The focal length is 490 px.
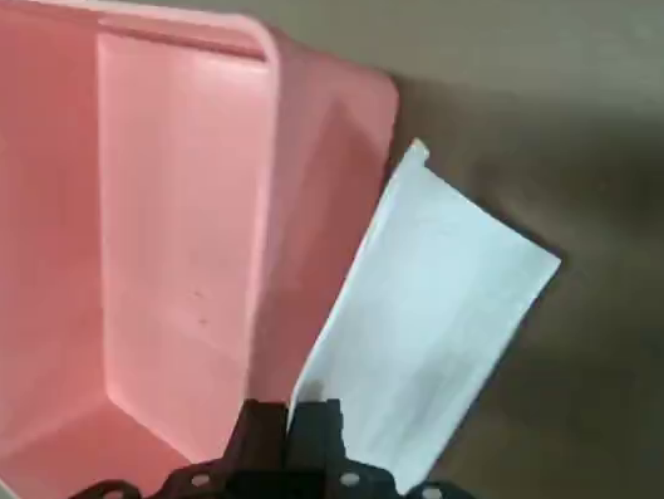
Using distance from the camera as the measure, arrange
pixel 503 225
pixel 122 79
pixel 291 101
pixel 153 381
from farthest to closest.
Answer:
pixel 153 381 → pixel 122 79 → pixel 503 225 → pixel 291 101

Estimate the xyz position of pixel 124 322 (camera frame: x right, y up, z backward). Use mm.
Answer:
(-165, -58, -379)

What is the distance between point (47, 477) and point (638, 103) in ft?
1.38

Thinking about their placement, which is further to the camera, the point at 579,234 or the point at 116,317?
the point at 116,317

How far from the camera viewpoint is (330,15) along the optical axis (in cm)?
23.5

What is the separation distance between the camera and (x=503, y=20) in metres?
0.20

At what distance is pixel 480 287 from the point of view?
211 mm

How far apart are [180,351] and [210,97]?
18.0 centimetres

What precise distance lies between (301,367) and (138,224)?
0.20 meters

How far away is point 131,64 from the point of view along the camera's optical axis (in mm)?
311

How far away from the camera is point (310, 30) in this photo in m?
0.24

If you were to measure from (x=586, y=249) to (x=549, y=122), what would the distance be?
0.05 m

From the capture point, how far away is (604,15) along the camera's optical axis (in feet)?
0.59

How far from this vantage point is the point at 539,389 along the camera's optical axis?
21.9cm

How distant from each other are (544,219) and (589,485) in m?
0.12

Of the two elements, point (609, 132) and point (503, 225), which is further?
point (503, 225)

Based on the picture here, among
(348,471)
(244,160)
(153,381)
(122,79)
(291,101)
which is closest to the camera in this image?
(348,471)

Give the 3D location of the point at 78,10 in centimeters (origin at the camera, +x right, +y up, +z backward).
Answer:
(-9.9, 9.3, -19.1)

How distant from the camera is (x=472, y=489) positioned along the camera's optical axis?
0.814 ft

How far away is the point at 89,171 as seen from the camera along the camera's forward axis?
0.34 m

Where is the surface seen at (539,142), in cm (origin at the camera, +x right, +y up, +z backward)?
(8.3, 4.3, -19.8)

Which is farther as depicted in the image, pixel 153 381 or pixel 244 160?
pixel 153 381

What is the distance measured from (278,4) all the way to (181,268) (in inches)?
6.87
